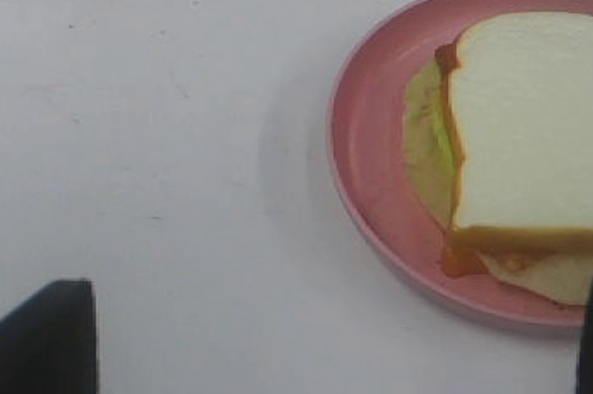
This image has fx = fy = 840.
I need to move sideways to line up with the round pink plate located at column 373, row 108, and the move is 2.4 cm right.
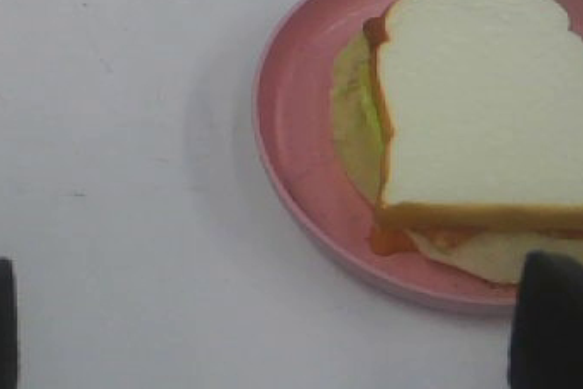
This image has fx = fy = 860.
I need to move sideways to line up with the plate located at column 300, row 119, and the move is 2.3 cm right.
